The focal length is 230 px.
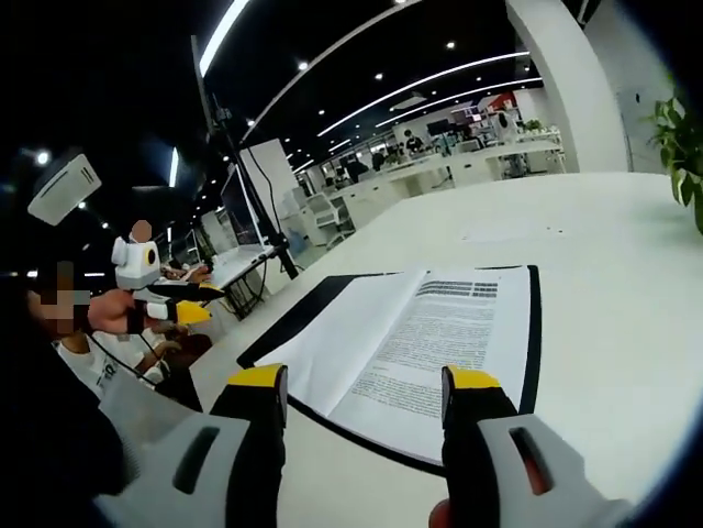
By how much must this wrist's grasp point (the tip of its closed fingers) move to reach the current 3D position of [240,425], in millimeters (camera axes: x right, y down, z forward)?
(-43, -12, -71)

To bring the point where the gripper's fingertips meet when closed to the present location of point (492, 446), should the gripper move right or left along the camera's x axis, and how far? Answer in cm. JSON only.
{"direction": "right", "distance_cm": 3.4}

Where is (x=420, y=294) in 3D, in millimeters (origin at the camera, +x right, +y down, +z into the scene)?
(95, 40, 360)

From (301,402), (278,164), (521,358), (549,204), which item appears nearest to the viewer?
(521,358)

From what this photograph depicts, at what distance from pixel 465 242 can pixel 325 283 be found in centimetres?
34.8

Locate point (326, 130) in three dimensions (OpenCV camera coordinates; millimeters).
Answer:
(-828, -3421, 4971)

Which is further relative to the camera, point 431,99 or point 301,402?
point 431,99

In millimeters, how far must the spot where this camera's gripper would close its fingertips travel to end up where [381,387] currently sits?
125

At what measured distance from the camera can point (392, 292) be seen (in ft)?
1.335

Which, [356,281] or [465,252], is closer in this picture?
[465,252]

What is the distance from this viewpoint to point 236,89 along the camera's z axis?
2.333 metres

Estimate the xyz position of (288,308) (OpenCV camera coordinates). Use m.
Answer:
(-0.172, 0.094, 0.532)

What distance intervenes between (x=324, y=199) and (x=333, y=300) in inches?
120.24

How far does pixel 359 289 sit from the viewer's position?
473 millimetres

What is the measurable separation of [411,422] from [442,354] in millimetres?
89

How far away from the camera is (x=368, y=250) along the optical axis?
2.217 ft

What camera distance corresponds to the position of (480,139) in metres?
3.505

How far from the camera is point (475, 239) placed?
467 millimetres

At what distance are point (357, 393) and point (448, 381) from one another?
0.179 meters

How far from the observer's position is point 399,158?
16.376 feet

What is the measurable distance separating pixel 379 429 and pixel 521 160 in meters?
4.840

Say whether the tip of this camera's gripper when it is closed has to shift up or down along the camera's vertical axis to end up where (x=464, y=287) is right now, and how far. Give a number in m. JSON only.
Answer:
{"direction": "up", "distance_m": 0.034}

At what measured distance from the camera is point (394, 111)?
5063 mm

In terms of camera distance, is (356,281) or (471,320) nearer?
(471,320)

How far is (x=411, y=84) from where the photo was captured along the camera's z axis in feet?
12.509

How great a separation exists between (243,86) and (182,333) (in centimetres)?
340.9

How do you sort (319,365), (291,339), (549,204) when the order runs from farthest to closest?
(549,204) → (291,339) → (319,365)
